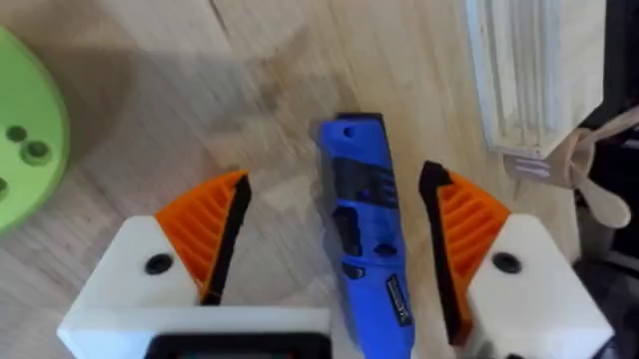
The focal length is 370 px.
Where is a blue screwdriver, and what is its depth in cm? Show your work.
Pixel: (364, 248)
Endpoints: (340, 241), (401, 232)
Size in pixels = √((401 − 340)² + (241 − 232)²) = 62 px
Actual size ≈ 4.0 cm
Distance = focal length × actual size ÷ size in pixels = 370 × 4.0 ÷ 62 = 23.9 cm
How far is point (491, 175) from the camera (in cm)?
38.7
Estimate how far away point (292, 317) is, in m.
0.10
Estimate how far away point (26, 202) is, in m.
0.15
